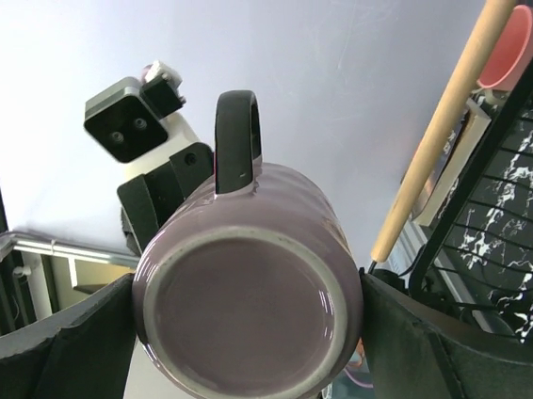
Question: If a background remover erased everything farther away than the nearer of the mauve cup near x=249, y=303 and the pink cup near x=527, y=25, would the mauve cup near x=249, y=303 survive?
Answer: Yes.

Question: Slicing the image top to bottom at a point between the pink cup near x=527, y=25 and the mauve cup near x=249, y=303, would the pink cup near x=527, y=25 be in the left or right half?
Answer: Right.

Question: If you rotated this photo by 180 degrees, would the pink cup near x=527, y=25 be the lower of the two, compared with the mauve cup near x=249, y=303?
Answer: Yes.

Question: First claim: the mauve cup near x=249, y=303 is closer to the camera than the pink cup near x=527, y=25. Second claim: the pink cup near x=527, y=25 is closer to the camera than the mauve cup near x=249, y=303. Which should be rejected, the second claim or the first claim?
Answer: The second claim.

Question: With sorted(objs, key=lambda o: o.x), would the pink cup near x=527, y=25 appear after or before a detection at the image's centre column?
Answer: After.

